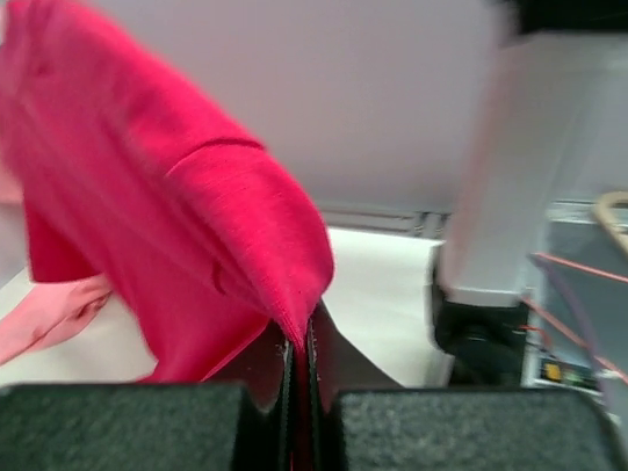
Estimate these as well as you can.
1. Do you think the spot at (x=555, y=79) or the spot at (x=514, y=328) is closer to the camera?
spot at (x=555, y=79)
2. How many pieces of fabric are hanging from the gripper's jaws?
One piece of fabric is held in the jaws.
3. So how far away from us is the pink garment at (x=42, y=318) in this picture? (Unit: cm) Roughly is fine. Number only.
63
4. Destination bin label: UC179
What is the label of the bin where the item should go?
The item should go in the bin labelled UC179.
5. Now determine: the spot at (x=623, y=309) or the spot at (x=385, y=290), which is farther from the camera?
spot at (x=385, y=290)
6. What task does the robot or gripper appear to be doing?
It seems to be picking up and handling a piece of cloth.
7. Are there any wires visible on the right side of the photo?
Yes, there are.
